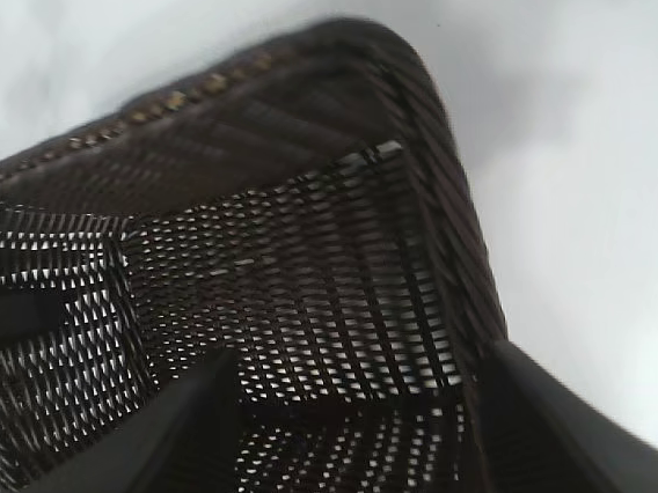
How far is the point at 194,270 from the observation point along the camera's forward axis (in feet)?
1.311

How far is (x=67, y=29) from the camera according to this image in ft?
1.543

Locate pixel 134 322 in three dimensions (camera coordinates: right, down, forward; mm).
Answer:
(-135, 53, 422)

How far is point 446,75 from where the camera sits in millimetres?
323

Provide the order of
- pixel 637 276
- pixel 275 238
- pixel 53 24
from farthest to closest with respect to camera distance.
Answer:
pixel 53 24, pixel 275 238, pixel 637 276

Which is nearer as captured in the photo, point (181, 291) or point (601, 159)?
point (601, 159)

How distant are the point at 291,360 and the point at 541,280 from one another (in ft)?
0.511

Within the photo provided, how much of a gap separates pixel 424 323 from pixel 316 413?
0.089 metres

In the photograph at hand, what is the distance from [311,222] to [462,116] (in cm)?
10.6

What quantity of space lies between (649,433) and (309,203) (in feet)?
0.694

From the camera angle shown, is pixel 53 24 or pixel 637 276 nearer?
pixel 637 276

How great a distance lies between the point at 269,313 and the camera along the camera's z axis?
1.225ft

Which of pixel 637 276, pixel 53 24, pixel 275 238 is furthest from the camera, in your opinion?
pixel 53 24

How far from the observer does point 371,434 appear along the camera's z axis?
32.8 cm

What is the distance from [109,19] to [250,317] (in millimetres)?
252

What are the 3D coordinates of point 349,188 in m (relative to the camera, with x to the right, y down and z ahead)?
(0.012, -0.033, 0.337)

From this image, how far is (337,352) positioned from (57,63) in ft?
1.073

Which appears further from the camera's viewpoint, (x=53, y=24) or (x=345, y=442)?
(x=53, y=24)

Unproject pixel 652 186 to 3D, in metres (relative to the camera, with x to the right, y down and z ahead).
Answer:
(0.153, -0.028, 0.277)

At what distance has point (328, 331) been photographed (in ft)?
1.161

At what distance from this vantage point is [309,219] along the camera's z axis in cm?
35.3

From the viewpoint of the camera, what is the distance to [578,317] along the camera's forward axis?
0.967 feet

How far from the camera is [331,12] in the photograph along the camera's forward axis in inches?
14.04
